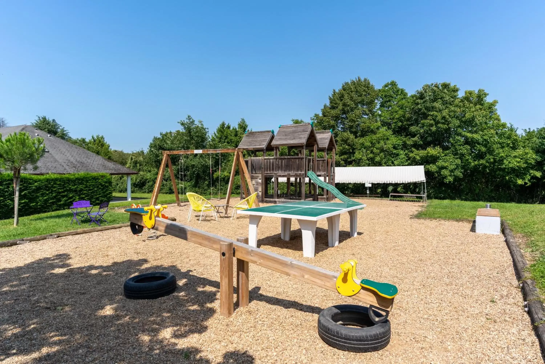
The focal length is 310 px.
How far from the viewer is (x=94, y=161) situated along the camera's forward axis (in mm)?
22188

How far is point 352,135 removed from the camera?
32062mm

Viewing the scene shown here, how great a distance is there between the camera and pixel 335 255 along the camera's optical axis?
7.11 meters

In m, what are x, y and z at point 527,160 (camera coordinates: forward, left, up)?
(24.09, -19.61, 1.63)

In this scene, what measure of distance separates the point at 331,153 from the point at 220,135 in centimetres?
1855

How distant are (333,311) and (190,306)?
2.01m

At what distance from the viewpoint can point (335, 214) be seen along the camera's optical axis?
24.5ft

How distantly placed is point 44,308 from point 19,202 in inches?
508

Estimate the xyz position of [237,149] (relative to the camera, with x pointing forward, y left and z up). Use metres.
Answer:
(13.89, 1.57, 1.45)

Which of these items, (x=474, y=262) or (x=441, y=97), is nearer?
(x=474, y=262)

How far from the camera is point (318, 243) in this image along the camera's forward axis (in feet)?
27.7

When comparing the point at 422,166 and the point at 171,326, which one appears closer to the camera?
the point at 171,326

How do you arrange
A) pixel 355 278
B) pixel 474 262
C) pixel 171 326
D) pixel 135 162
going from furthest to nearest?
pixel 135 162, pixel 474 262, pixel 171 326, pixel 355 278

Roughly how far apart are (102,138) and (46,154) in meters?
36.2

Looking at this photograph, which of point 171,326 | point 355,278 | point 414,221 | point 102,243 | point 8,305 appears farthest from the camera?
point 414,221

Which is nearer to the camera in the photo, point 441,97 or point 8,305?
point 8,305

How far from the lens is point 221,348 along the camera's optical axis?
3307 mm

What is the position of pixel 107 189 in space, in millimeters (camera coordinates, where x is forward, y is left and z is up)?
(18891, 9939, -444)

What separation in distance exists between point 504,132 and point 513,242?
2265 centimetres

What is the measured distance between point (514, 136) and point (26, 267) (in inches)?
1231

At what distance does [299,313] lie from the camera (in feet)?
13.6

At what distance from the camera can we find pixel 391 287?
2953 millimetres

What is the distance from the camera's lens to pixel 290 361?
10.1 feet
